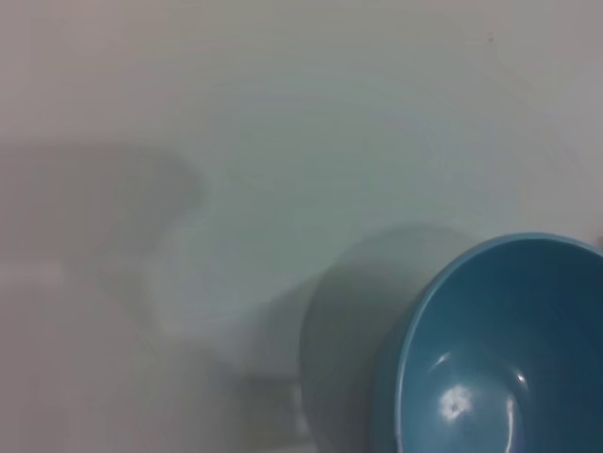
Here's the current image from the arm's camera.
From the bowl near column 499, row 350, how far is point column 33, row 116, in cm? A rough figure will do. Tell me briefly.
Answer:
roughly 23 cm
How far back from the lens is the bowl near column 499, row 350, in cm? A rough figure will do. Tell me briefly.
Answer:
Maybe 27 cm.
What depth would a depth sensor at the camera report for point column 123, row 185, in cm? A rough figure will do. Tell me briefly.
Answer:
26 cm.
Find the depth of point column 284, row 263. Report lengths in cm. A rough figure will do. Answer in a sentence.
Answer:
I'd estimate 27 cm.
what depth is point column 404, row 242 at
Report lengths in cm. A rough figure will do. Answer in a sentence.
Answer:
The camera is 29 cm from point column 404, row 242.
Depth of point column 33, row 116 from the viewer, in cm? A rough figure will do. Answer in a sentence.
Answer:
It's roughly 26 cm from the lens.
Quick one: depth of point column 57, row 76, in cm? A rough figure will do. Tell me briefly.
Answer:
26 cm from the camera.
